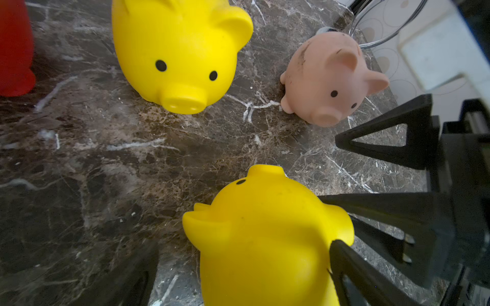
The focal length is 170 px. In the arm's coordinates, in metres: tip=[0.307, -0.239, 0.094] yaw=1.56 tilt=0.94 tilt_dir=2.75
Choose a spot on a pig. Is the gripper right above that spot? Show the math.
Pig: pixel (264, 238)
Where the gripper would land: (243, 249)
Offset right in the image ≈ 0.004 m
Offset up in the image ≈ 0.006 m
Image right, in the arm's axes = (cos(yaw), sin(yaw)) = (cos(1.56), sin(1.56)) = (0.011, 1.000)
Image up, in the arm's axes = (-sin(yaw), cos(yaw)) = (-1.000, 0.011)
Move = offset right · image right + offset up · image up = 0.004 · (0.011, 1.000) + 0.006 · (-1.000, 0.011) = (-0.006, 0.004) m
New position = tip + move = (0.307, -0.239) + (-0.006, 0.004) = (0.301, -0.235) m
Length of the move = √((-0.006)² + 0.004²) = 0.007 m
Lined up (within 0.02 m)? 0.007 < 0.02, so yes
